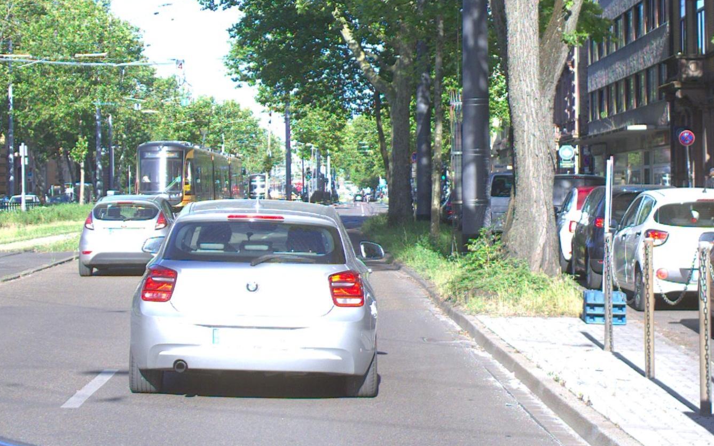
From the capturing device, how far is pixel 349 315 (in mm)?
12036

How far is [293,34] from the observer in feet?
253

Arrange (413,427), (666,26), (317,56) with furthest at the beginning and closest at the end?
1. (317,56)
2. (666,26)
3. (413,427)

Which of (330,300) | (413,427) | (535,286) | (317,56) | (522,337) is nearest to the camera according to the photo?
(413,427)

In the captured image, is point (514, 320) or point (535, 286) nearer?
point (514, 320)

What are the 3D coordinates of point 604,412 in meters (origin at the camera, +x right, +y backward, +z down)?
(1.50, -11.17, 1.15)

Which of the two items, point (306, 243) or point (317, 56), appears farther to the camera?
point (317, 56)

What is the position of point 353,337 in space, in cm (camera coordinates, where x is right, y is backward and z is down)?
(-2, -1201, 75)

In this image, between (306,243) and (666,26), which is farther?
(666,26)

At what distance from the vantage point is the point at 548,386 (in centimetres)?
1359

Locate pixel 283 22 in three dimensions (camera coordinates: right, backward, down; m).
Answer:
(-2.96, -74.28, -8.11)

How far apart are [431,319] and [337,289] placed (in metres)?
9.14

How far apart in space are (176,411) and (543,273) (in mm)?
11179

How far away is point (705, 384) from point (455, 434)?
318 centimetres

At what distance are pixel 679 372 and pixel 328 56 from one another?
63.9 meters

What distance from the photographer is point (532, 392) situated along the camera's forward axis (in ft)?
44.2

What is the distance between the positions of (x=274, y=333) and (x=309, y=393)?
46.5 inches

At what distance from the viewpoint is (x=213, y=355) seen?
12.0 metres

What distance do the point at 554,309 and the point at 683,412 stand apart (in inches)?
369

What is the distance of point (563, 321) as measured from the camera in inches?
763

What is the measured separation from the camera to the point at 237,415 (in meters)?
11.7

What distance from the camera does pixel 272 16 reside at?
2968 inches

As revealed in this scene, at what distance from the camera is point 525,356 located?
15642mm
